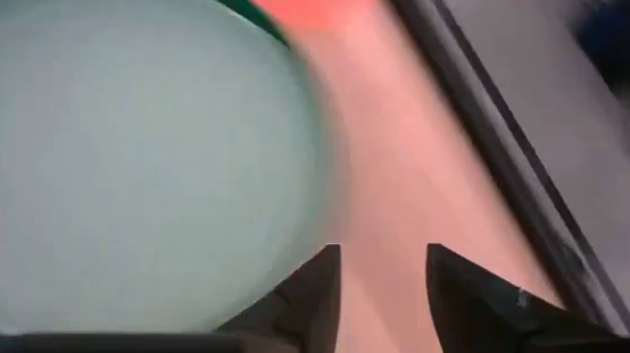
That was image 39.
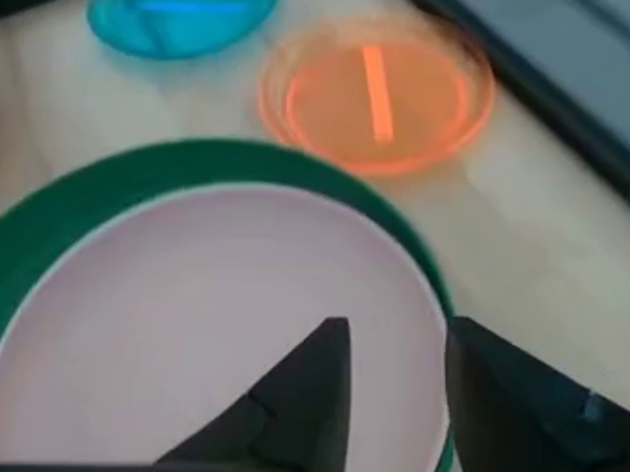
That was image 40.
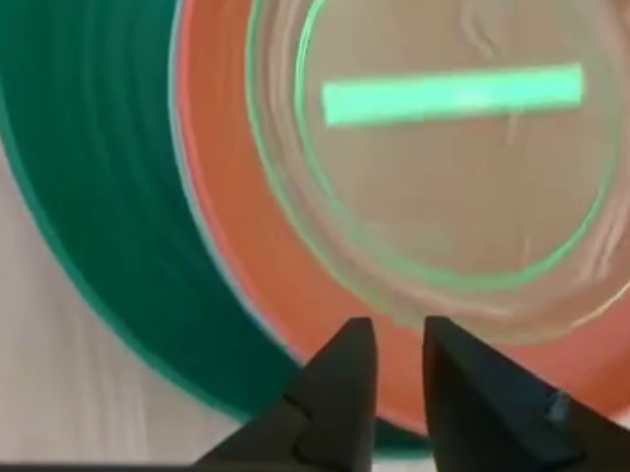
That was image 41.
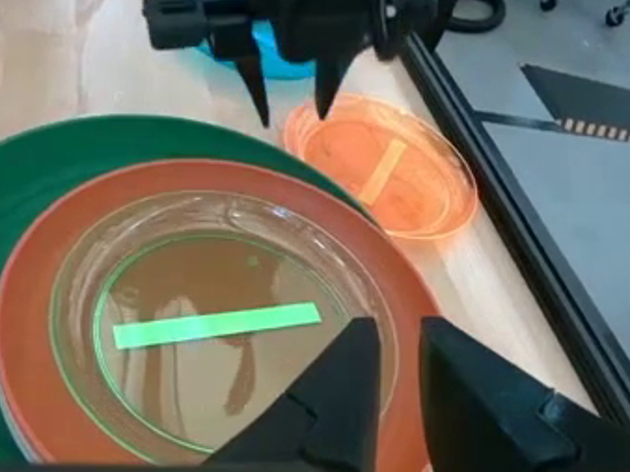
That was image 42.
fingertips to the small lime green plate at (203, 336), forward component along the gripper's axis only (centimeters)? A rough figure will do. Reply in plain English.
15 cm in the pointing direction.
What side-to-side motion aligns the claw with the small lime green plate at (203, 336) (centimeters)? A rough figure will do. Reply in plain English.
7 cm left to line up with the small lime green plate at (203, 336).
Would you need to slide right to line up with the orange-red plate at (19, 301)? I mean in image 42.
no
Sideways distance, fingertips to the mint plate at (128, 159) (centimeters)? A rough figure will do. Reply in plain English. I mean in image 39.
That's 13 cm left.
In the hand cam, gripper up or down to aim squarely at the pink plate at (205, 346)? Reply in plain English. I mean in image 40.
I'd say down.
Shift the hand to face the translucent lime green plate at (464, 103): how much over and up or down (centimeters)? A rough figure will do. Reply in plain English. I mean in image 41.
3 cm right and 3 cm up, roughly.
